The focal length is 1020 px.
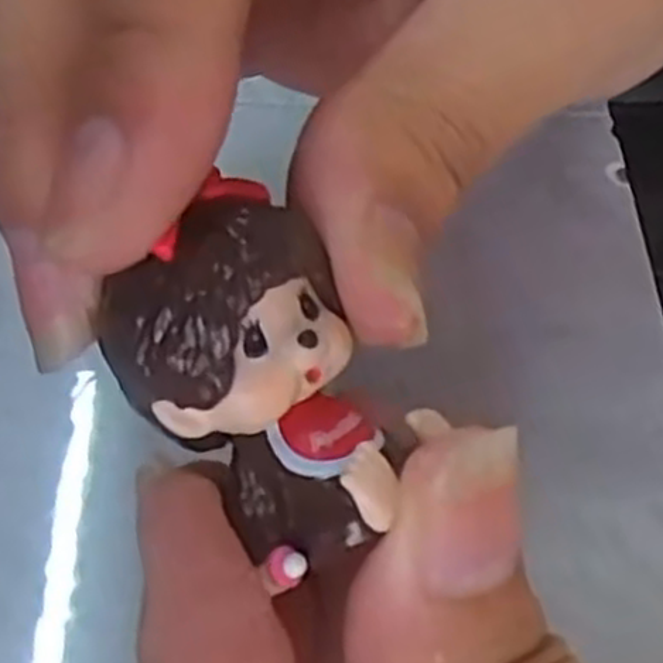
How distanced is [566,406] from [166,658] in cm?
9.9

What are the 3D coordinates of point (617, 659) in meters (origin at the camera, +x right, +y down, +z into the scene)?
(0.040, 0.046, 0.146)

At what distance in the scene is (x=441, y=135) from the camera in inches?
4.34

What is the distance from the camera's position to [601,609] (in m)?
0.15

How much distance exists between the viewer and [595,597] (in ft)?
0.50

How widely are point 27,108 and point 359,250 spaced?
34 mm

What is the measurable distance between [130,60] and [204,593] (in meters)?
0.05

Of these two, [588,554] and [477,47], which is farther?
[588,554]

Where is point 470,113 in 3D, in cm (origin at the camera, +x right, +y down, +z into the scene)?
(1.5, -2.4, 11.1)

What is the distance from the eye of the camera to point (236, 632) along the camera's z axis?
8.5 centimetres

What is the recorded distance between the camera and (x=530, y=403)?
6.55 inches

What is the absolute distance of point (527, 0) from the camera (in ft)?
0.37

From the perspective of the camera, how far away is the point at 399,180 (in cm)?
10.8

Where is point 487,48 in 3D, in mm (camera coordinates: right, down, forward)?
(17, -31, 112)

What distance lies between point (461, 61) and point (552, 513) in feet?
0.25

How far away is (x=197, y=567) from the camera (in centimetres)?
8.7

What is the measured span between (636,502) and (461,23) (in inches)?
3.32

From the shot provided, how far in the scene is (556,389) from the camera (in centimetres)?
16.8

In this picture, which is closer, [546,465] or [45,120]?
[45,120]

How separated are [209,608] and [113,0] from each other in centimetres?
5.3

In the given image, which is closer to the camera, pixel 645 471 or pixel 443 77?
pixel 443 77
